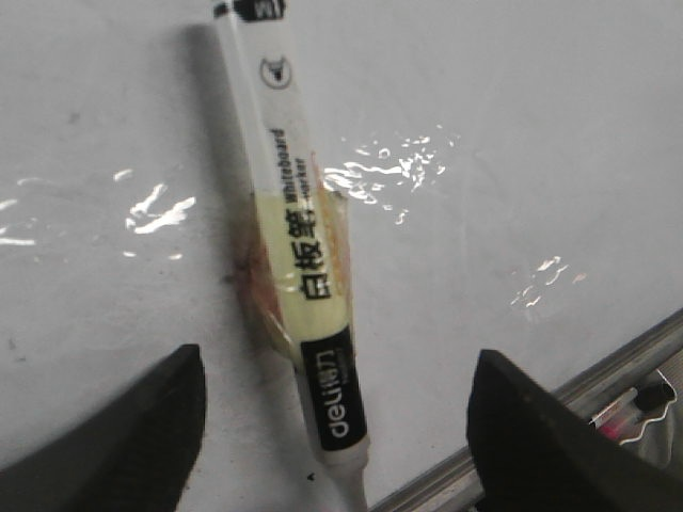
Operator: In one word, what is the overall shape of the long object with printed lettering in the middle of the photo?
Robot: cylindrical
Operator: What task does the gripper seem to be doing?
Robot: picking up or placing a marker
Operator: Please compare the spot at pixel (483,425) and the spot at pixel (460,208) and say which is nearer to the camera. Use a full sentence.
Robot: Depth-wise, of the spot at pixel (483,425) and the spot at pixel (460,208), the nearer is the spot at pixel (483,425).
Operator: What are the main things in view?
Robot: whiteboard marker, pale glossy surface, metal edge, black gripper fingers
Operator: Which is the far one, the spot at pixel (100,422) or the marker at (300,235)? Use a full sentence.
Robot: Checking the spot at pixel (100,422) against the marker at (300,235), the farther from the camera turns out to be the marker at (300,235).
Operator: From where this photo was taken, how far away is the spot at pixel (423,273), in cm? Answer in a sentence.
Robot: The camera's distance to the spot at pixel (423,273) comes out to 17.8 cm.
